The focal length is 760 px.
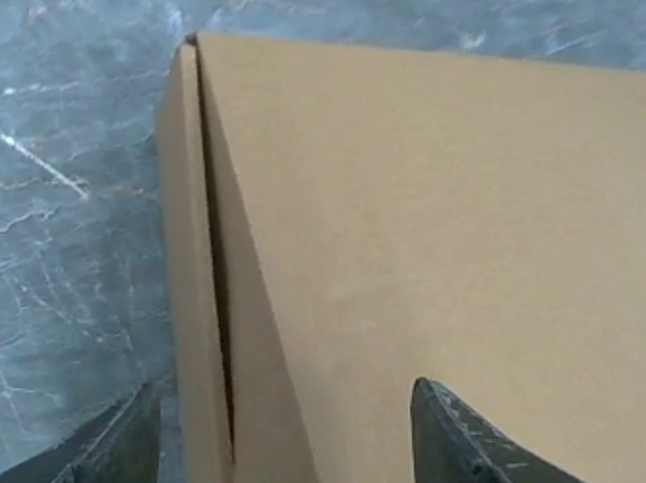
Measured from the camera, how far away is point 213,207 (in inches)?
8.99

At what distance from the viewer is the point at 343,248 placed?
21.0cm

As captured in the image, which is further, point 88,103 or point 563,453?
point 88,103

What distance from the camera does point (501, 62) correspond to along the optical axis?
0.290 metres

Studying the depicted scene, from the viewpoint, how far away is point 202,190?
0.763 ft

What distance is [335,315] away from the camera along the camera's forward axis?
0.194 metres

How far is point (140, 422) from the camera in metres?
0.123

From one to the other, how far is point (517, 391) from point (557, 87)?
5.53 inches

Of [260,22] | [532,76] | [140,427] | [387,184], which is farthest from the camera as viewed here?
[260,22]

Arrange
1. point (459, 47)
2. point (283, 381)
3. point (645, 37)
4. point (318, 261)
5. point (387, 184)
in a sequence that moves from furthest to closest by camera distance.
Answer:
point (645, 37) → point (459, 47) → point (387, 184) → point (318, 261) → point (283, 381)

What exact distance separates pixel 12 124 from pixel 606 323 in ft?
0.724

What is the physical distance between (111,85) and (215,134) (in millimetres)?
95

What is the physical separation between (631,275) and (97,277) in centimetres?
18.5

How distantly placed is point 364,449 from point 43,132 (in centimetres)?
18.9

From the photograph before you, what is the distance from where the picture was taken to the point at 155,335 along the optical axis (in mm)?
282

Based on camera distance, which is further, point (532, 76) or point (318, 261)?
point (532, 76)

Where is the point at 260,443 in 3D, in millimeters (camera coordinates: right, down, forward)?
(-16, 52, 190)

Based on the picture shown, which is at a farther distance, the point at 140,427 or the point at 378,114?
the point at 378,114

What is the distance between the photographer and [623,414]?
200mm

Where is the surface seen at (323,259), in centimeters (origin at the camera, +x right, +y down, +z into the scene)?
(0.0, 0.5, 20.6)

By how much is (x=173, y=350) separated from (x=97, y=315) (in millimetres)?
31

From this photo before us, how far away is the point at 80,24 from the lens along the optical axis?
1.013 ft

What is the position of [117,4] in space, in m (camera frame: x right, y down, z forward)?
(-0.085, -0.097, 0.317)
